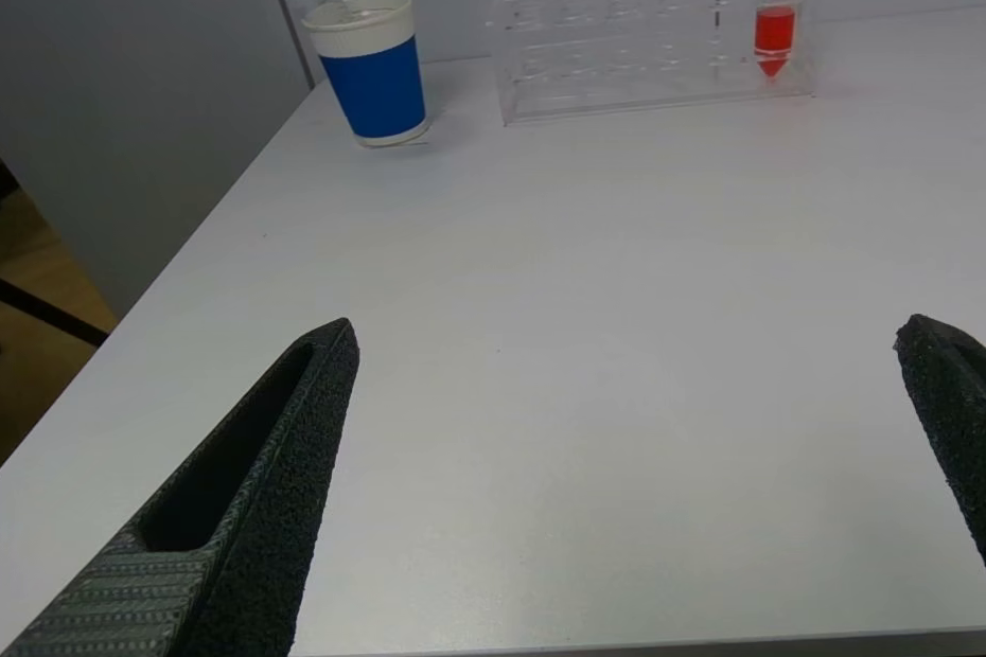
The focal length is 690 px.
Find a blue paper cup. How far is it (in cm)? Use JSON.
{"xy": [358, 27], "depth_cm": 46.1}
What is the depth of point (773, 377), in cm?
29.2
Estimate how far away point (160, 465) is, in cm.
29.5
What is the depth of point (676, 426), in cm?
27.7
